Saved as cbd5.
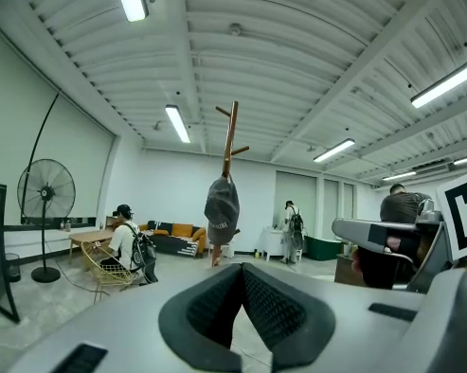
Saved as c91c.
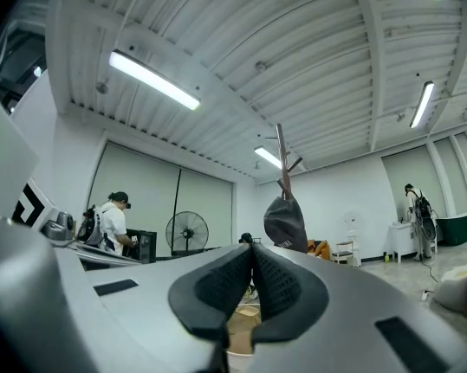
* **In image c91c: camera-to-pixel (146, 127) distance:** 9.4 ft
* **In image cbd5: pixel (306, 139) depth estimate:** 12.3 ft
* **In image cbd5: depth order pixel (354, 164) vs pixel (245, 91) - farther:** pixel (354, 164)
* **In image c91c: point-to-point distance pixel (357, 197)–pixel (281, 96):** 12.3 ft
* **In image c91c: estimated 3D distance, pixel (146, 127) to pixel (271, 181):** 16.3 ft
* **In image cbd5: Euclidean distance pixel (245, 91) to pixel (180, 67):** 4.1 ft
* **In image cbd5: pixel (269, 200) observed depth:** 16.5 ft
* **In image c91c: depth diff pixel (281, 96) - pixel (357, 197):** -3.3 ft
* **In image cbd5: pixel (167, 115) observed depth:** 11.2 ft
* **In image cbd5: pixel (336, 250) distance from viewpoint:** 14.1 ft
